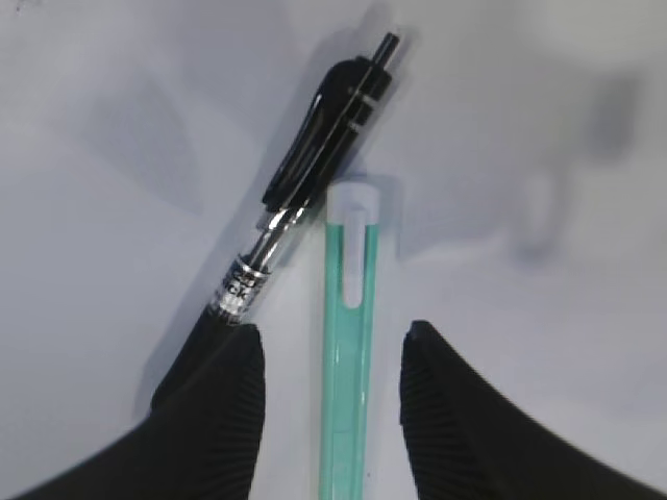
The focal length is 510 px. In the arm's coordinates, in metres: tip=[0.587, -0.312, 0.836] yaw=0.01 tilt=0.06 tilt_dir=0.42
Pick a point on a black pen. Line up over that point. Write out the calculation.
Black pen: at (352, 88)
Spot straight below the gripper: (321, 275)
Error right in the picture: about 0.009 m
Error up in the picture: about 0.052 m
Picture right, in the arm's axes = (cos(yaw), sin(yaw)) = (cos(0.01), sin(0.01)) = (1.000, 0.010)
Picture up, in the arm's axes = (-sin(yaw), cos(yaw)) = (-0.010, 1.000)
Move = error right * picture right + error up * picture up = 0.009 * (1.000, 0.010) + 0.052 * (-0.010, 1.000) = (0.008, 0.052) m
Goal = tip + move = (0.587, -0.312) + (0.008, 0.052) = (0.595, -0.260) m
Length of the move = sqrt(0.008^2 + 0.052^2) = 0.053 m
Lined up before moving (within 0.02 m)? 0.053 >= 0.02, so no
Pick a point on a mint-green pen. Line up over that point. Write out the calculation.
Mint-green pen: at (352, 200)
Spot straight below the gripper: (321, 275)
Error right in the picture: about 0.008 m
Error up in the picture: about 0.023 m
Picture right, in the arm's axes = (cos(yaw), sin(yaw)) = (cos(0.01), sin(0.01)) = (1.000, 0.010)
Picture up, in the arm's axes = (-sin(yaw), cos(yaw)) = (-0.010, 1.000)
Move = error right * picture right + error up * picture up = 0.008 * (1.000, 0.010) + 0.023 * (-0.010, 1.000) = (0.008, 0.023) m
Goal = tip + move = (0.587, -0.312) + (0.008, 0.023) = (0.595, -0.289) m
Length of the move = sqrt(0.008^2 + 0.023^2) = 0.024 m
Lined up before moving (within 0.02 m)? 0.024 >= 0.02, so no
